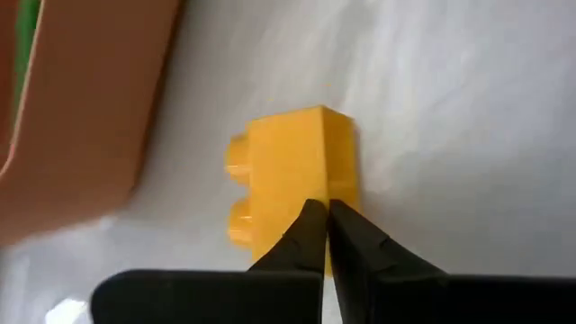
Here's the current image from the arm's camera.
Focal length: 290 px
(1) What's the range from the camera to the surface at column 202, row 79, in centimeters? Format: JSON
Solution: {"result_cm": 18.4}
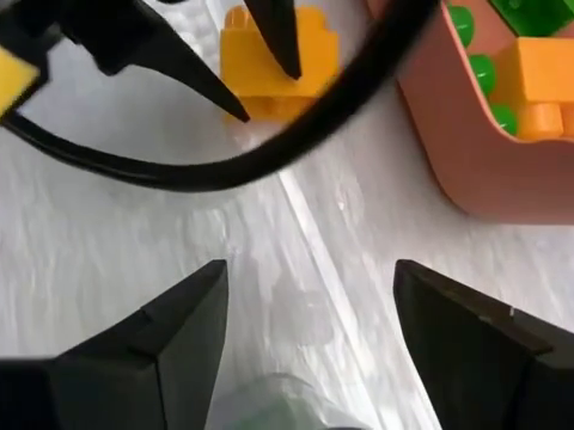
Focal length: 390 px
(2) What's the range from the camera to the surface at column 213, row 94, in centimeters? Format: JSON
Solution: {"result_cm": 18.5}
